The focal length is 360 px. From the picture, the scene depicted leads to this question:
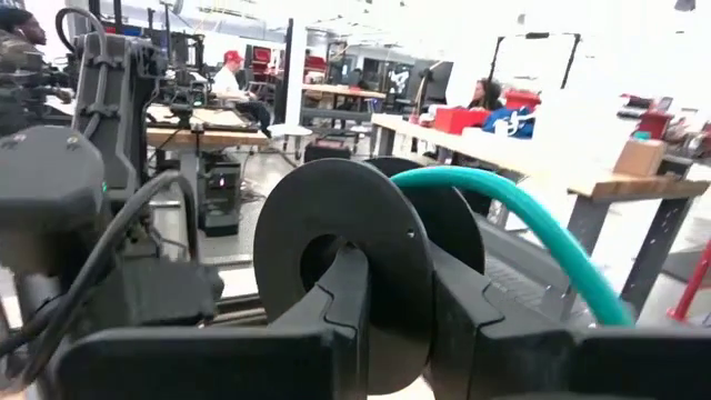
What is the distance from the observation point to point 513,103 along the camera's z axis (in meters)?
1.549

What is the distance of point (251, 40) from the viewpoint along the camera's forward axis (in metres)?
4.744

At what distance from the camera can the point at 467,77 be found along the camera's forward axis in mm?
3861

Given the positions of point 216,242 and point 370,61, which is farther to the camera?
point 370,61

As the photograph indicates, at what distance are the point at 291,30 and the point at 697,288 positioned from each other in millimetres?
3484

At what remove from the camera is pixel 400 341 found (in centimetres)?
9.0

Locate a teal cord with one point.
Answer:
(546,227)

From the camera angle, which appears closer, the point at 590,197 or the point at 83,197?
the point at 83,197

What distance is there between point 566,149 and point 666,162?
1.164 ft

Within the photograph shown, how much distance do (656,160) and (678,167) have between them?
0.159 m

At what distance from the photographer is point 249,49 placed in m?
4.748

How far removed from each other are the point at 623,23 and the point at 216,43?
464.5 cm

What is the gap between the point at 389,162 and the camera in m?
0.126

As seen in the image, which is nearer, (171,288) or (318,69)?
(171,288)

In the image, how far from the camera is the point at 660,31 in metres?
3.437

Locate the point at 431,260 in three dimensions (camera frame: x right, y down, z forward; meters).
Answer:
(0.018, 0.015, 0.086)

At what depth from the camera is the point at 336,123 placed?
533.4 cm

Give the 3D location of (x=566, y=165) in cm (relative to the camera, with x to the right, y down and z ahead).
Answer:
(65.5, -9.9, 110.3)
